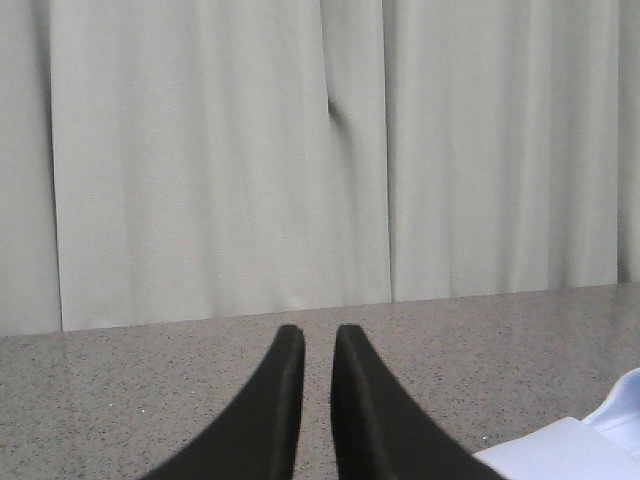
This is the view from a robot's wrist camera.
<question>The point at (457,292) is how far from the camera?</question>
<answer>764 mm</answer>
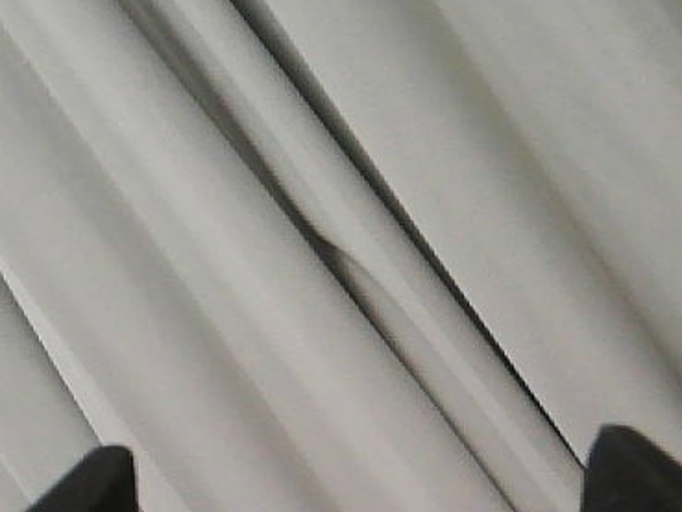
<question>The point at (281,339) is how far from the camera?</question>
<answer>798 mm</answer>
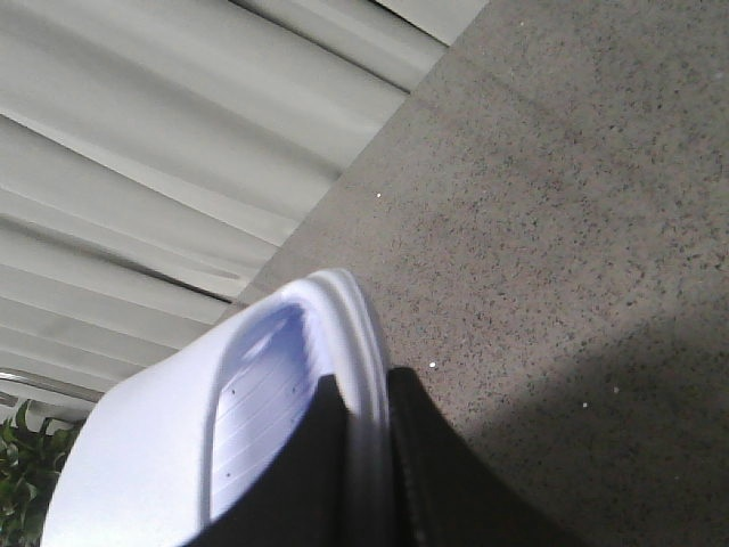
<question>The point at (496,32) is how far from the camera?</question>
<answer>523 mm</answer>
